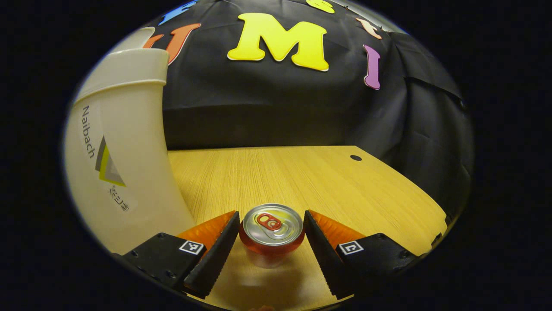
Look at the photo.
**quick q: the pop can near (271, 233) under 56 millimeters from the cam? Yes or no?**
no

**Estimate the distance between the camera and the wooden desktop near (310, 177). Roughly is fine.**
360 millimeters

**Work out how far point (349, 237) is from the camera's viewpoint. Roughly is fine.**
79 millimeters

